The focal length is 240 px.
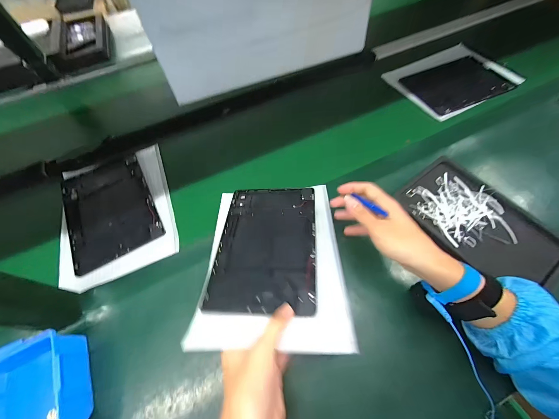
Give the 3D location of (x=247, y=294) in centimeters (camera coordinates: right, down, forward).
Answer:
(-4.4, 11.8, 33.7)

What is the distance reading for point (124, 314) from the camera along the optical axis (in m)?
0.374

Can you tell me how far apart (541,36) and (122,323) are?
4.498 ft

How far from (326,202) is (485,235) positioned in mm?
263

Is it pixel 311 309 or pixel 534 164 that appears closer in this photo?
pixel 311 309

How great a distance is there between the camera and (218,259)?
380 millimetres

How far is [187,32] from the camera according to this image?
41.5 cm

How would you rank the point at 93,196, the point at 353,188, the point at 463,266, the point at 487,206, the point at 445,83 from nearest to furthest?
the point at 463,266 < the point at 353,188 < the point at 487,206 < the point at 93,196 < the point at 445,83

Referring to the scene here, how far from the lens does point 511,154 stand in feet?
2.845

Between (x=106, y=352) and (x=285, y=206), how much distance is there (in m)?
0.346

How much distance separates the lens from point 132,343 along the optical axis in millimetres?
355

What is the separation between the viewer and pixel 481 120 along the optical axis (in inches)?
21.37

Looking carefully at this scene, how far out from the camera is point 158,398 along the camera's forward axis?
32.3 cm

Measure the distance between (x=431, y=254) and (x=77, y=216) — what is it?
23.49 inches

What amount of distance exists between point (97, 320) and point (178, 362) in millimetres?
143

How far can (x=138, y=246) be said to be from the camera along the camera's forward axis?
0.435 metres

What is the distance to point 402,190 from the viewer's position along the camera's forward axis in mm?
444

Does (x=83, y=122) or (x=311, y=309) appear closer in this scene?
(x=311, y=309)

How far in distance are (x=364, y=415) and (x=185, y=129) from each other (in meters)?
0.620

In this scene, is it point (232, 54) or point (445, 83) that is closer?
point (232, 54)

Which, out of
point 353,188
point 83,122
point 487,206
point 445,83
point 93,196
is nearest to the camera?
point 353,188

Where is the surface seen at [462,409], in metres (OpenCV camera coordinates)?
(0.247, 0.271, 0.331)

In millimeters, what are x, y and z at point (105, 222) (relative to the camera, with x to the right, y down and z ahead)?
(-329, 25, 462)
